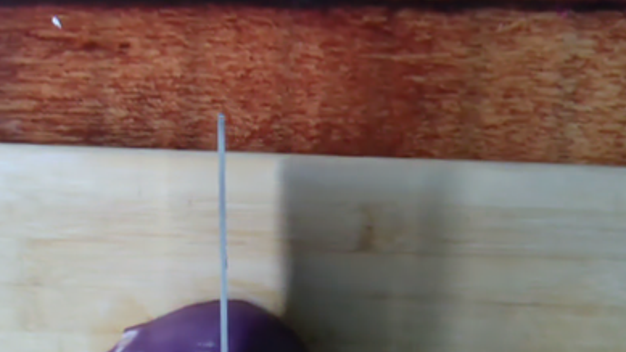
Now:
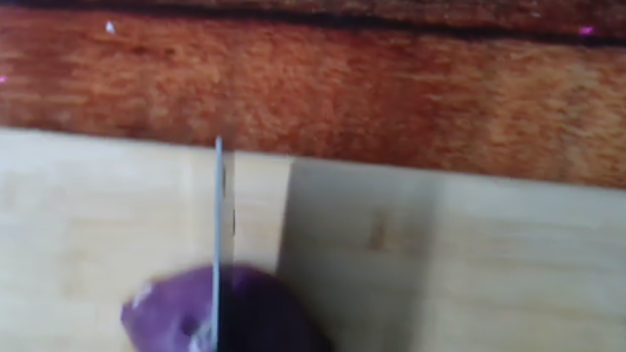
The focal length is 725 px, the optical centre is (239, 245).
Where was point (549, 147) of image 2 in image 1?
[546, 125]
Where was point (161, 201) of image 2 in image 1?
[124, 211]
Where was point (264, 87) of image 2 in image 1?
[231, 79]
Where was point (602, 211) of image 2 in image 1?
[612, 190]
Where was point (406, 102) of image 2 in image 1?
[387, 86]
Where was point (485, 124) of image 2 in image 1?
[474, 105]
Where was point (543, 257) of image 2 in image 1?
[551, 246]
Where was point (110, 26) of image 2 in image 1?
[56, 21]
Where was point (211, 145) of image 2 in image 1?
[177, 147]
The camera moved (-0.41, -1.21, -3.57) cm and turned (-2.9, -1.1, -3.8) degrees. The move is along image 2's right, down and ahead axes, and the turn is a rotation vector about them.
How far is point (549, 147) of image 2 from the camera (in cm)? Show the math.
In image 1: (546, 125)
Lens distortion: small
Corrected for the turn = (546, 125) rotated by (2.9, 1.1, 3.8) degrees = (574, 107)
Parallax in y = 107 - 147 = -40 px
Pixels from centre = 107 - 245 = -138 px
Depth = (focal length · move down - pixels from centre · move ahead) / parallax = (725 · (-1.21) - (-138) · (-3.57)) / (-40) = (-877.25 - 492.66) / (-40) = -1369.91 / (-40) = 34.2 cm
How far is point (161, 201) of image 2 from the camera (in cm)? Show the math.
In image 1: (124, 211)
Lens distortion: small
Corrected for the turn = (124, 211) rotated by (2.9, 1.1, 3.8) degrees = (142, 167)
Parallax in y = 167 - 201 = -34 px
Pixels from centre = 167 - 245 = -78 px
Depth = (focal length · move down - pixels from centre · move ahead) / parallax = (725 · (-1.21) - (-78) · (-3.57)) / (-34) = (-877.25 - 278.46) / (-34) = -1155.71 / (-34) = 34.0 cm
